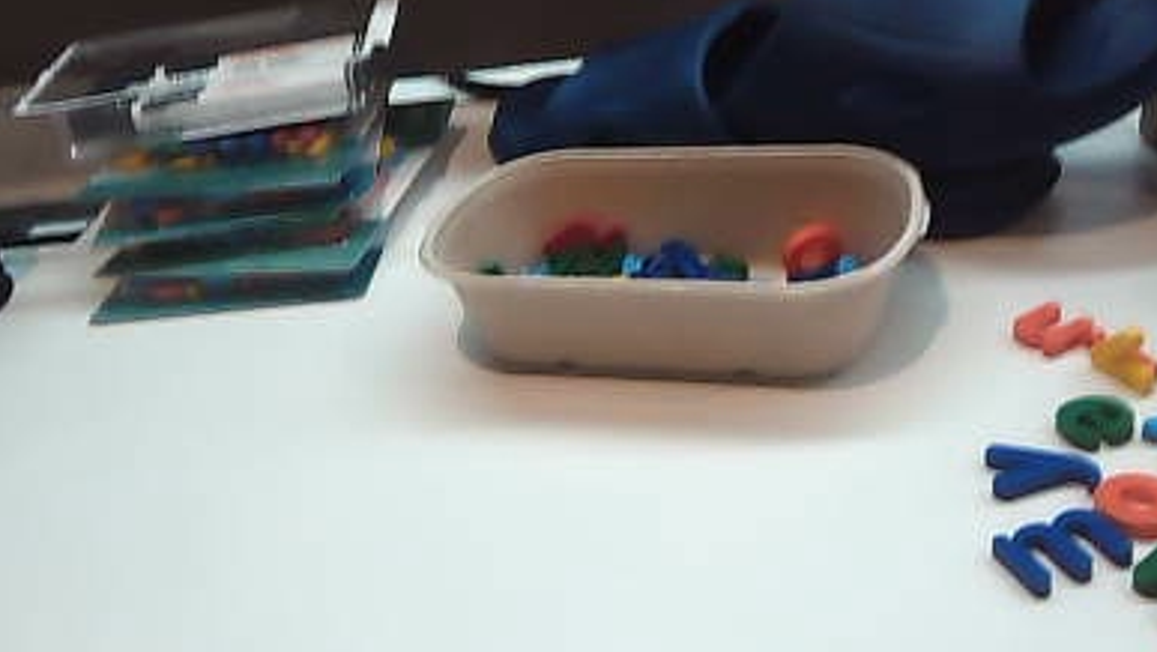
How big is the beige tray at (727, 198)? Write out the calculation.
Physical size ≈ 17.5 cm
Edges: (423, 261), (898, 261)
Size in the image = 898 − 423 = 475 px
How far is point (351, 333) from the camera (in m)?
0.573
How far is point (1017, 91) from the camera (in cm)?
51.8
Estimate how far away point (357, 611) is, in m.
0.421
